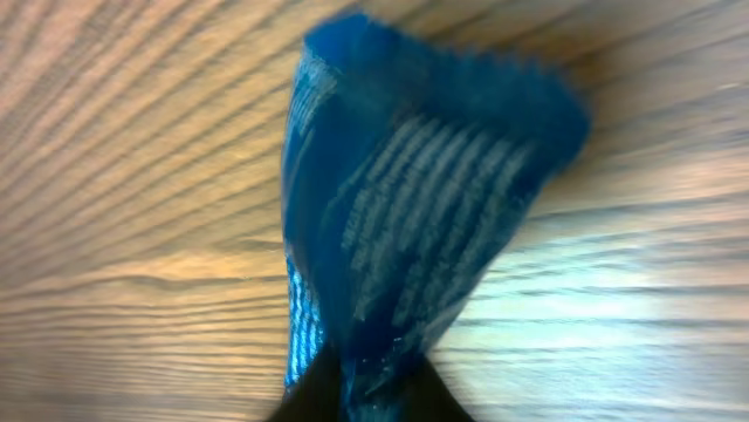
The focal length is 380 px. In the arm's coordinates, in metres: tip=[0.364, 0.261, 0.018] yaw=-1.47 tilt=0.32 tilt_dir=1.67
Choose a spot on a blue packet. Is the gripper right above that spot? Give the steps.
Blue packet: pixel (435, 133)
Going straight down, the gripper lands at: (397, 289)
Gap right in the image ≈ 0.013 m
Gap up in the image ≈ 0.055 m
Image right, in the arm's axes = (cos(yaw), sin(yaw)) = (cos(-1.47), sin(-1.47)) = (0.101, -0.995)
Image up, in the arm's axes = (-sin(yaw), cos(yaw)) = (0.995, 0.101)
Move = gap right · image right + gap up · image up = 0.013 · (0.101, -0.995) + 0.055 · (0.995, 0.101) = (0.056, -0.007) m
New position = tip + move = (0.364, 0.261) + (0.056, -0.007) = (0.420, 0.254) m
Distance to move = √(0.056² + (-0.007)²) = 0.056 m
Lined up (within 0.02 m)? 0.056 ≥ 0.02, so no
